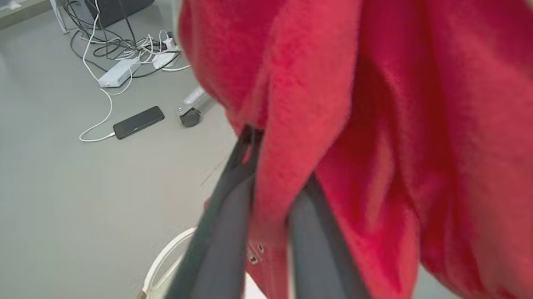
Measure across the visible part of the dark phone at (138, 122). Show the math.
True size ≈ 16.1 cm
Endpoints: (115, 133), (161, 112)
Size in pixels = √((161 - 115)² + (133 - 112)²) = 51 px
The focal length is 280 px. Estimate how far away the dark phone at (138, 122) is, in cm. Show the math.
Depth = focal length · true size / size in pixels = 280 · 16.1 / 51 = 88.4 cm
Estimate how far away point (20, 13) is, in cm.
194.7
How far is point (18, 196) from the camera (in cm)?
75.3
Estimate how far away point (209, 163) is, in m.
0.775
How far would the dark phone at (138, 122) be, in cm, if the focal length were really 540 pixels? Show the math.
Depth = focal length · true size / size in pixels = 540 · 16.1 / 51 = 170.5 cm
